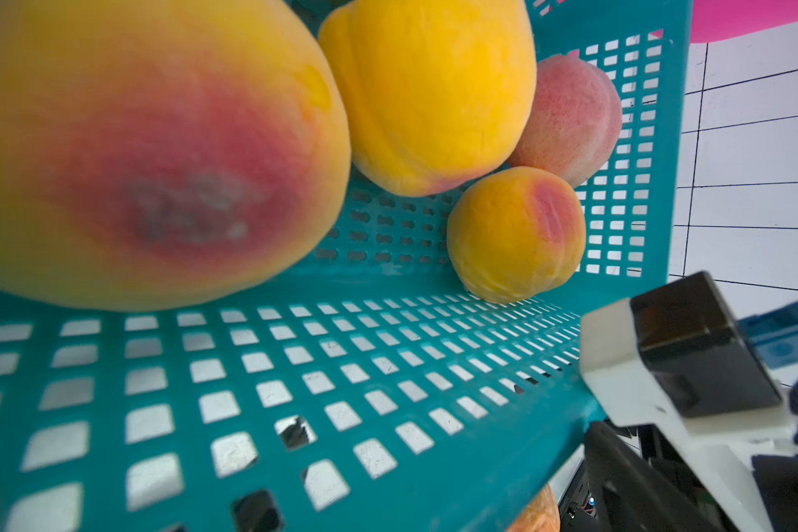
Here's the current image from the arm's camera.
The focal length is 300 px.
What translation, sideways and vertical only, points the jaws at the teal perforated plastic basket located at (349, 398)? Use a full sentence. To face the teal perforated plastic basket located at (349, 398) head-on, the hand should translate 2.3 cm left and 2.1 cm up.
Left or right: where is the round yellow toy peach located at (118, 87) relative to the jaws? Use a full sentence. For alignment with the round yellow toy peach located at (118, 87), the direction of travel is left.
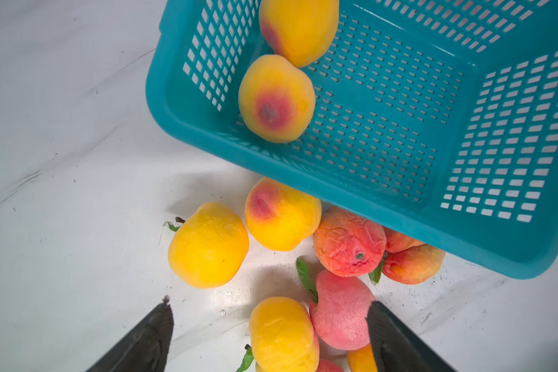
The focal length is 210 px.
What translation, sideways and vertical only, points the jaws at the teal basket located at (426, 145)? Use a full sentence. To face the teal basket located at (426, 145) head-on, the hand should translate 20.5 cm right and 1.4 cm up.
Left or right: where is the yellow peach located at (283, 212) relative to the jaws? Use a full sentence. For alignment with the yellow peach located at (283, 212), the direction of travel is right.
